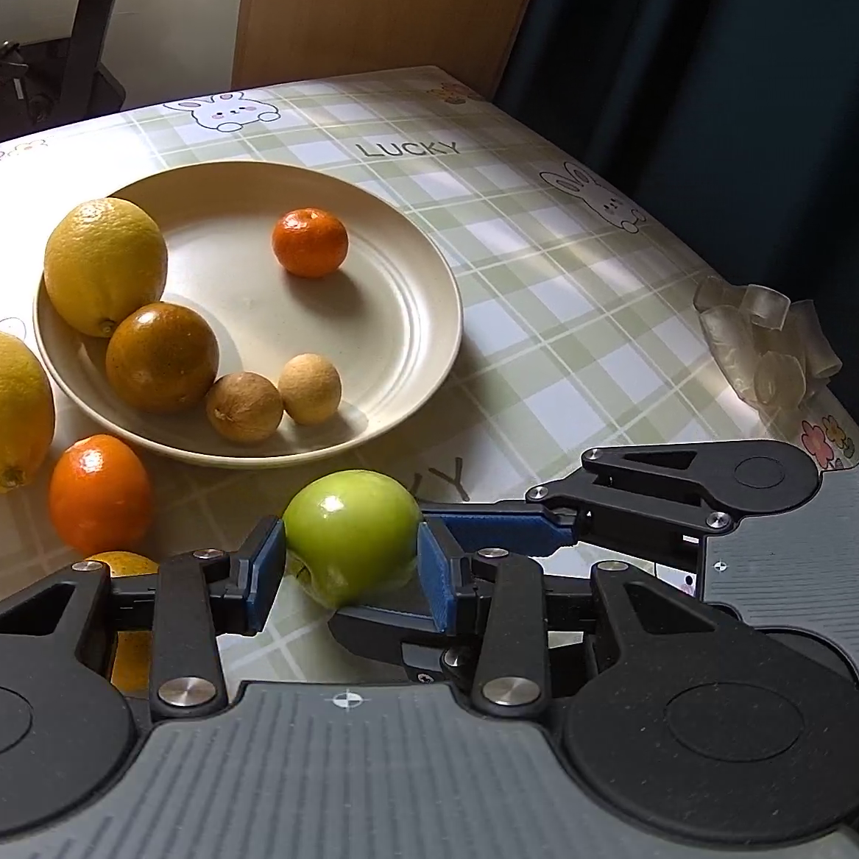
(1) From the camera's angle, does the lemon head right if it's pushed at the green apple?
Solution: yes
(2) After a horizontal flip of the image, would the green apple sit on the right side of the lemon?
Solution: no
